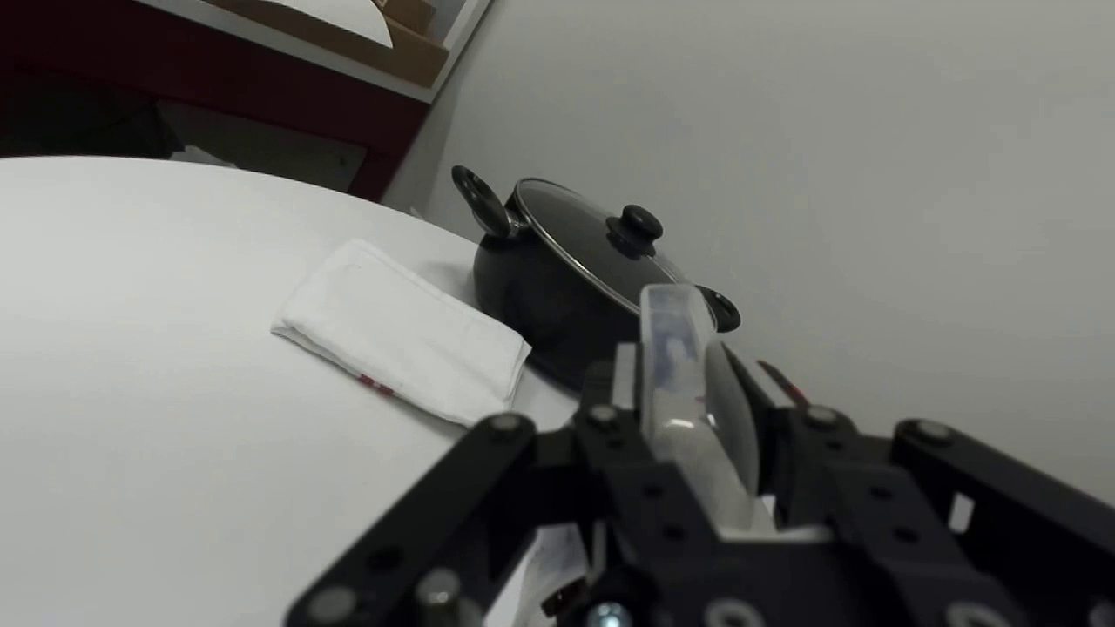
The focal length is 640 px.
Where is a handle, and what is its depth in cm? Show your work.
Location: (489, 212)
Endpoints: (456, 165), (507, 238)
Apparent span = sqrt((507 - 456)^2 + (238 - 165)^2) = 89 px
True span ≈ 7.5 cm
Distance from the camera = focal length * true span / apparent span = 640 * 7.5 / 89 = 53.9 cm
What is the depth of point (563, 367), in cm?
56.5
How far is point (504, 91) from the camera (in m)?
1.19
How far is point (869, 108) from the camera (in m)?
0.81
